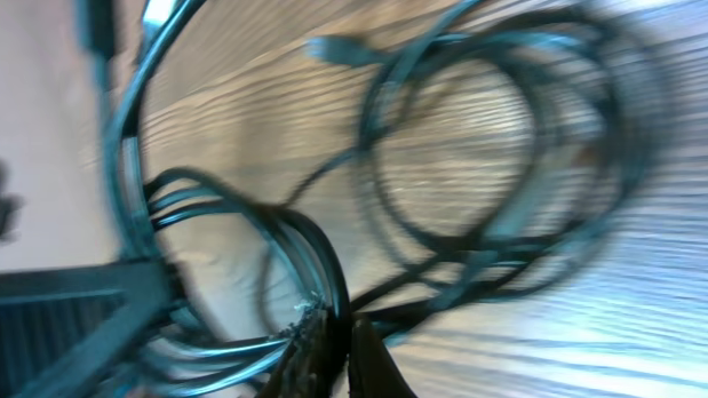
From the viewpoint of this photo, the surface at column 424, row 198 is 19.7 centimeters away.
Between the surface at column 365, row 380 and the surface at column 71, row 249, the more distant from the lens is the surface at column 71, row 249.
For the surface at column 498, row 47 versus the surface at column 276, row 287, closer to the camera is the surface at column 498, row 47.
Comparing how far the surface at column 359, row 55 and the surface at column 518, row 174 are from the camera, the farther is the surface at column 359, row 55.
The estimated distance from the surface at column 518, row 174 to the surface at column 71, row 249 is 81.2 centimeters.
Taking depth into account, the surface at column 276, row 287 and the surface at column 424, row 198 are 18.8 centimeters apart.
